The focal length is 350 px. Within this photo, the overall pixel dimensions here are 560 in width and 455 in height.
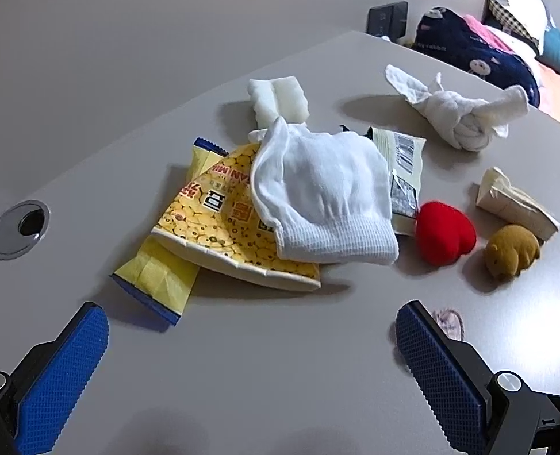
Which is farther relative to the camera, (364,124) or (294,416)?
(364,124)

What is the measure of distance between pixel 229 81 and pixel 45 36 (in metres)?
0.229

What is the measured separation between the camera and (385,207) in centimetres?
21.3

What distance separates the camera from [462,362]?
0.078m

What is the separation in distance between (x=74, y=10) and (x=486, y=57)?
70.6cm

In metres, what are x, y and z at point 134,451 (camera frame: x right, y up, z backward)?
(-0.073, -0.119, -0.147)

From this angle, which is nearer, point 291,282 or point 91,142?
point 291,282

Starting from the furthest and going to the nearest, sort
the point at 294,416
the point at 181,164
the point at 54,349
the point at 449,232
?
the point at 181,164
the point at 449,232
the point at 294,416
the point at 54,349

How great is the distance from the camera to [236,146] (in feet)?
1.021

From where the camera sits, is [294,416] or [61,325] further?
[61,325]

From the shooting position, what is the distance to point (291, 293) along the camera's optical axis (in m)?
0.217

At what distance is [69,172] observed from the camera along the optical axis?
0.937 feet

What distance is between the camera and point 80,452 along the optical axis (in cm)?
14.1

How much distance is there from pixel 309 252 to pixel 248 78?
288 millimetres

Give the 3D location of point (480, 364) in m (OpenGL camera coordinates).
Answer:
(0.053, -0.036, -0.077)

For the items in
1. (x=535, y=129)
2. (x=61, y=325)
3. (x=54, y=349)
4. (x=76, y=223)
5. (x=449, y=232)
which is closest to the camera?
(x=54, y=349)

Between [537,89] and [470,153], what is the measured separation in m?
0.477

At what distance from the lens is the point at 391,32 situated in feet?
2.072

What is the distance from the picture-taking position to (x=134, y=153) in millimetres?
304

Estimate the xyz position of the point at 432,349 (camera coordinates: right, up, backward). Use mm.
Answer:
(43, -34, -89)

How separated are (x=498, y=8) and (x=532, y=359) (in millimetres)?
1905

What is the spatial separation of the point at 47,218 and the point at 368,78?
0.395 m

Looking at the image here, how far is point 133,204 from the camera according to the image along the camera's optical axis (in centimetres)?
26.1
